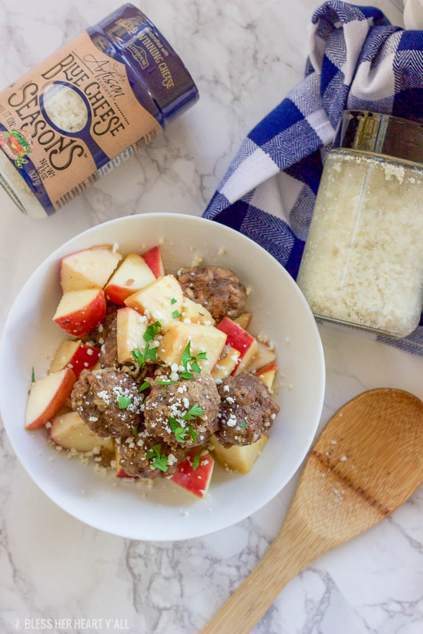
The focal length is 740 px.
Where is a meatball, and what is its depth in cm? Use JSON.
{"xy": [179, 409], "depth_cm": 39.7}
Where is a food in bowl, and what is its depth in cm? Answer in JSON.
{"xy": [155, 370], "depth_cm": 43.4}
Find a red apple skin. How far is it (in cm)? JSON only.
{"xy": [55, 401], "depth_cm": 44.8}
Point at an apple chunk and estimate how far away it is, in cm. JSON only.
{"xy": [197, 345], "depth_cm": 42.5}
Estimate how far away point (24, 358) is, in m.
0.454
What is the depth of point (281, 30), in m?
0.498
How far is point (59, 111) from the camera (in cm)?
43.6
